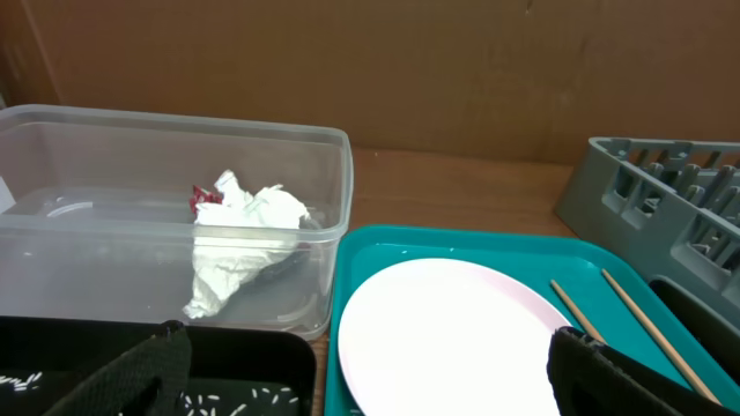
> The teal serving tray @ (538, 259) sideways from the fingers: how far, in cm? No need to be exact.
Close to 18 cm right.
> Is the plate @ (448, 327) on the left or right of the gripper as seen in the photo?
My answer: right.
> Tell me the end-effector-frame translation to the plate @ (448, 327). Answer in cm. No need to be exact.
You'd move 6 cm right, 15 cm down and 16 cm forward.
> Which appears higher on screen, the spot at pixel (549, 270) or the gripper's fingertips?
The spot at pixel (549, 270) is higher in the shot.
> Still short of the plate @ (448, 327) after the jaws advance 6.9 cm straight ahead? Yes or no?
yes
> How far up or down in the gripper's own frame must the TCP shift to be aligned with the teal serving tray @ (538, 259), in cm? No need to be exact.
Shift 15 cm down.
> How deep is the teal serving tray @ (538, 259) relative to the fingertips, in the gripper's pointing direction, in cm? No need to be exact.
Roughly 27 cm.
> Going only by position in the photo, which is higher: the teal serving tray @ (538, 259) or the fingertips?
The teal serving tray @ (538, 259) is higher in the photo.
